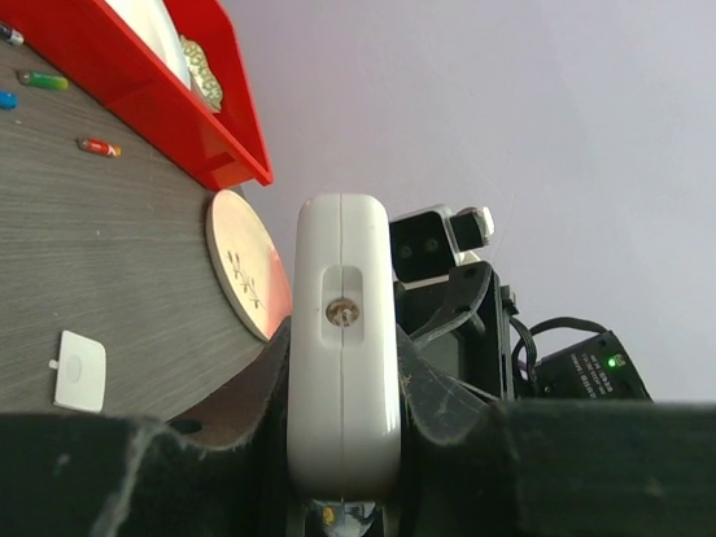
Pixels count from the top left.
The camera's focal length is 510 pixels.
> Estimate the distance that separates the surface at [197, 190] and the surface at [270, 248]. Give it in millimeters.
about 171 mm
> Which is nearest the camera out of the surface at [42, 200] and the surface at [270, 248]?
the surface at [42, 200]
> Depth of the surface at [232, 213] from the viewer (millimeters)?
about 651 mm
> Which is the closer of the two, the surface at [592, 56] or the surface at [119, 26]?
the surface at [119, 26]
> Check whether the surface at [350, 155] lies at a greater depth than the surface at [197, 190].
yes
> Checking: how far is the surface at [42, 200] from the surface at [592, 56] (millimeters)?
about 703 mm
